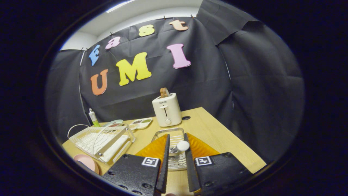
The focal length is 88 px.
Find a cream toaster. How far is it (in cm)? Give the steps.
Location: (167, 109)
Edges: (155, 112), (179, 106)
Size in pixels = √((179 - 155)² + (112 - 106)²) = 25 px
Physical size ≈ 12.3 cm
Distance = focal length × physical size / size in pixels = 88 × 12.3 / 25 = 43.3 cm
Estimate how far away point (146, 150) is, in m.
0.09
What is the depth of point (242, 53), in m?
0.42
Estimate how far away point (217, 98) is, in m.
0.77
